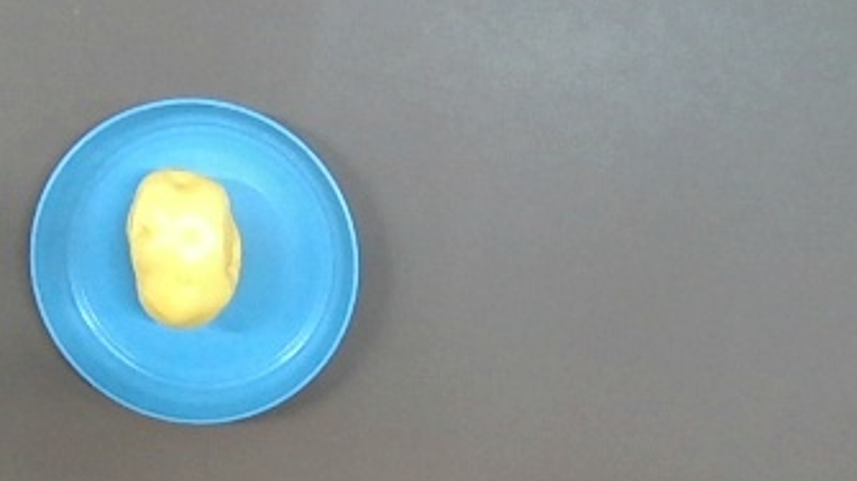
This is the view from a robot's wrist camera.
<question>A hand reaching in from which edge of the photo is less likely to knock the potato, left or right?
A) left
B) right</question>
<answer>B</answer>
<question>To push the potato out of the shot without it ever being centred, should the camera turn left or right?
A) left
B) right</question>
<answer>B</answer>
